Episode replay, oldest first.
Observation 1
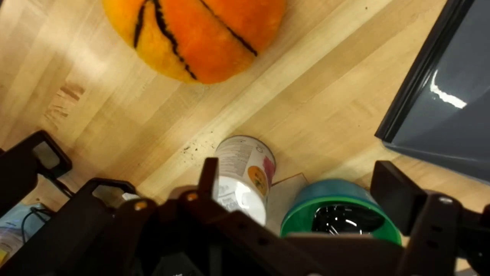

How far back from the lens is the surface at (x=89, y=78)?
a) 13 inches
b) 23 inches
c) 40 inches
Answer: a
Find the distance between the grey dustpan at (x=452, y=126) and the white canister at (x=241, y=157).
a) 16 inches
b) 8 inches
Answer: b
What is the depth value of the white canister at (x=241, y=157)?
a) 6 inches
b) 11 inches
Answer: b
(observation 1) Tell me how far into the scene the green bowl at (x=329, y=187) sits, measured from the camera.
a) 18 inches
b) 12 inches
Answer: b
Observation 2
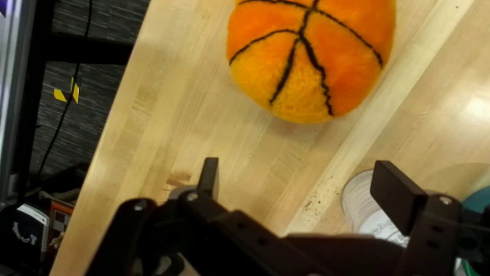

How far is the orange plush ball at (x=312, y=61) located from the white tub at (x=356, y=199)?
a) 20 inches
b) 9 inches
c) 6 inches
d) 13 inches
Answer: c
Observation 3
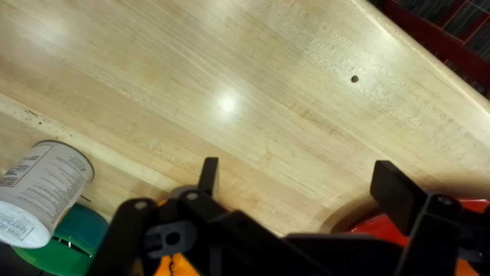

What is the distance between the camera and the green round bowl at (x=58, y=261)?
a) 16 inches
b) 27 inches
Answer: a
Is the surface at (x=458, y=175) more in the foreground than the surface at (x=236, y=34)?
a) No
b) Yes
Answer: a
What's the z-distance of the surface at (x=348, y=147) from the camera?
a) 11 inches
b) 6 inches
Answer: a
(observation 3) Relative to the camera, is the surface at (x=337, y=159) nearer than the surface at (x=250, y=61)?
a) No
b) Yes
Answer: a
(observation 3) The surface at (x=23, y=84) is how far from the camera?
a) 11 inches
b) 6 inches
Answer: a
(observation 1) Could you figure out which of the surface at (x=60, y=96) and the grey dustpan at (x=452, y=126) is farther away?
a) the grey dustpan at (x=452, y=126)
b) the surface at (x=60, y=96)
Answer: b
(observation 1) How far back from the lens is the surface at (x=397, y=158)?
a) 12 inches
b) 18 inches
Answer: a
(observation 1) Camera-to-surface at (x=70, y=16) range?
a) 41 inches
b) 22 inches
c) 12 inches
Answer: c
